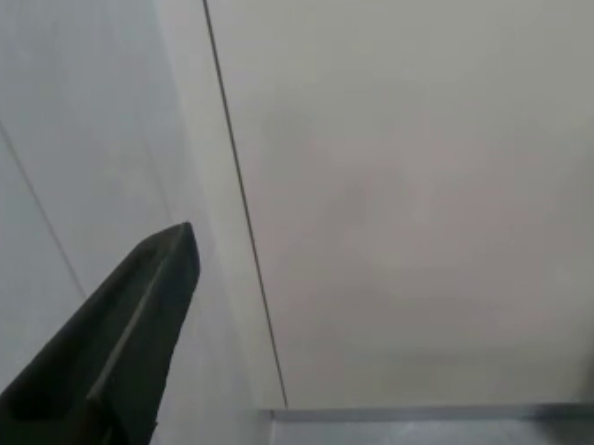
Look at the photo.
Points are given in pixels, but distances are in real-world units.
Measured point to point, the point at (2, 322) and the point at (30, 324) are 0.7 in apart.
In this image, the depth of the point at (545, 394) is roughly 26.7 in.
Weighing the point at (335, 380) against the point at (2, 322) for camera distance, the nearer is the point at (2, 322).
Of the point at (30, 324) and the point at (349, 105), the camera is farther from the point at (349, 105).
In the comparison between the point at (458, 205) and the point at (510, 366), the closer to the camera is the point at (458, 205).
